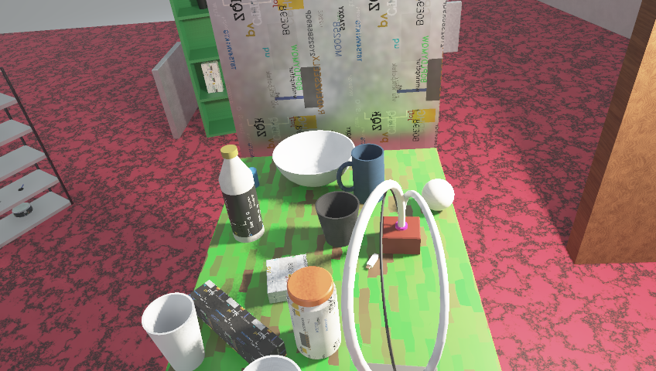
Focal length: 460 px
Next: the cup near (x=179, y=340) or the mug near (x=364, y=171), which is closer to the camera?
the cup
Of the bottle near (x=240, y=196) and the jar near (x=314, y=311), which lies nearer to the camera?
the jar
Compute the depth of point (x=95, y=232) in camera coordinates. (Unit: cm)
216.2 cm
